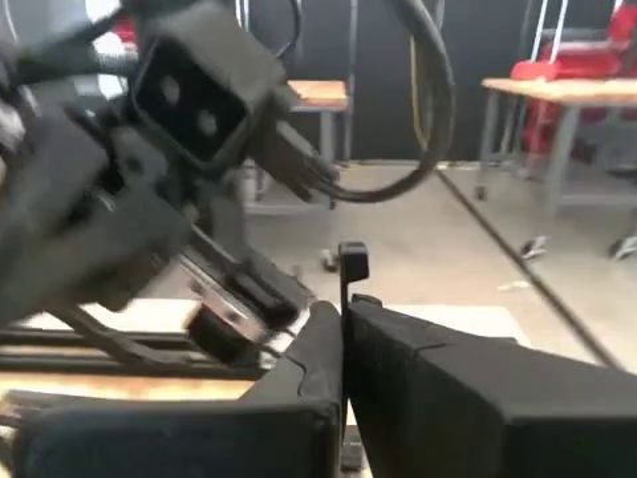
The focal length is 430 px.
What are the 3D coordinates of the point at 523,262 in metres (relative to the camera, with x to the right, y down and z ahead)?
(1.279, 0.146, 2.741)

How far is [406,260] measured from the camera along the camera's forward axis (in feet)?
9.015

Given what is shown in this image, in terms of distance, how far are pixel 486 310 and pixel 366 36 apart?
3.839 metres

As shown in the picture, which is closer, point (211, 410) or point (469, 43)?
point (211, 410)

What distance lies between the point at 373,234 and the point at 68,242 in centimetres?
300.4

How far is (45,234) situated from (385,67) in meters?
4.348

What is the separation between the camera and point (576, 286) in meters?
2.500

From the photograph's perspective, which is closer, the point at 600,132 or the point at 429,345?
the point at 429,345

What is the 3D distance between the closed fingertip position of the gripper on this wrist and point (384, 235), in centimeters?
300.8

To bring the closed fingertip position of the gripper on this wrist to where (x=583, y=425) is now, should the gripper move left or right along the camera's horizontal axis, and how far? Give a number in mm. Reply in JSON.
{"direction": "right", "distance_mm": 17}

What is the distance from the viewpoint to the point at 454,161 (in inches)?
173.73

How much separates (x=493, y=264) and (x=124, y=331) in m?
2.497

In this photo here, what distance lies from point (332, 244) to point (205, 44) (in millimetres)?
2765

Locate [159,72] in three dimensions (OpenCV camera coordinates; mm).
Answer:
(-60, -63, 159)

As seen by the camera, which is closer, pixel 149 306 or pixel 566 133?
pixel 149 306

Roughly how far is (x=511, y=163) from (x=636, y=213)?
52.54 inches

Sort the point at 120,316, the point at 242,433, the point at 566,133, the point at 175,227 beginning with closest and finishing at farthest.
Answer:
the point at 242,433 → the point at 175,227 → the point at 120,316 → the point at 566,133

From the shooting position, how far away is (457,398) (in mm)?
51

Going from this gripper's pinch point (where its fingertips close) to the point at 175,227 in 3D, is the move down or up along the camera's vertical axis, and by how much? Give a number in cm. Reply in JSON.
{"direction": "up", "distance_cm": 2.3}

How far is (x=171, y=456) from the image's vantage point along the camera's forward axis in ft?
0.117

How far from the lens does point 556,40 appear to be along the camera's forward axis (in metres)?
3.702

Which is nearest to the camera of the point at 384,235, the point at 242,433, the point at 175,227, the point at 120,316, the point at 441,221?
the point at 242,433

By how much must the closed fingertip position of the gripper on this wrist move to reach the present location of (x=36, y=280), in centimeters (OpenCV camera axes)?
(-9.0, -0.7, 1.5)

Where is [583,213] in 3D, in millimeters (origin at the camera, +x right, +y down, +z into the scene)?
(2131, -209, 3546)

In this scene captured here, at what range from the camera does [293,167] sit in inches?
7.47

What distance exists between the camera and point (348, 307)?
0.100 metres

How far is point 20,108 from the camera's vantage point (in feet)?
0.539
